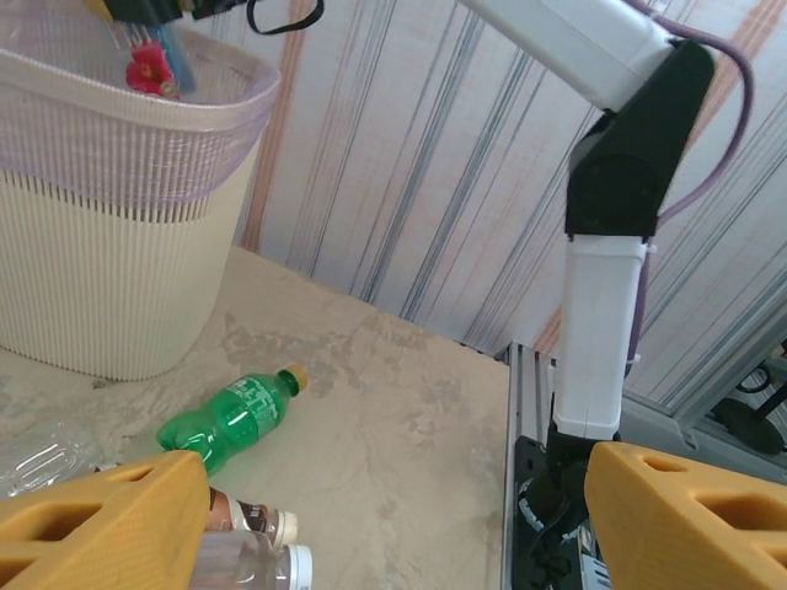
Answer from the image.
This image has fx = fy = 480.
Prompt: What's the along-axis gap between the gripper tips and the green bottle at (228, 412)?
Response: 27.0 centimetres in the pointing direction.

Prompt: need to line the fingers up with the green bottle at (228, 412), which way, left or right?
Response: left

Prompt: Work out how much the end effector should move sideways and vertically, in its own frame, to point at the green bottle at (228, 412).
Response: Move the gripper 14.8 centimetres left and 21.6 centimetres down.

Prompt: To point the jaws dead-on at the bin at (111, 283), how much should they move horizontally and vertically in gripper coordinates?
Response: To center the bin at (111, 283) on the tool axis, the gripper moves 23.8 centimetres left and 9.8 centimetres down.

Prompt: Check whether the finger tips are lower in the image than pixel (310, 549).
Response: No.

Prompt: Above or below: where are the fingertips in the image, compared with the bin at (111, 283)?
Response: The fingertips appear below the bin at (111, 283) in the image.

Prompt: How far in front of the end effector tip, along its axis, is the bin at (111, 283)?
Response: I'd say 29.4 centimetres.

